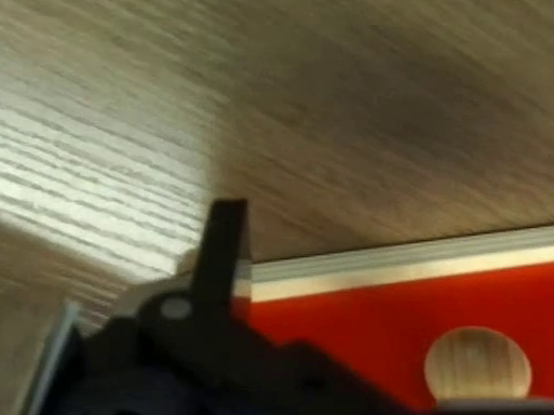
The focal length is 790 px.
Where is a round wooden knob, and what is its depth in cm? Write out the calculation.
Location: (475, 360)
Endpoints: (424, 364), (528, 362)
Apparent size = √((528 - 424)² + (364 - 362)²) = 104 px
Real size ≈ 2.4 cm
Depth = focal length · real size / apparent size = 790 · 2.4 / 104 = 18.2 cm
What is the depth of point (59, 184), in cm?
21.3
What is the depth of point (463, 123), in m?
0.214
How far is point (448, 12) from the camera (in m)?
0.194
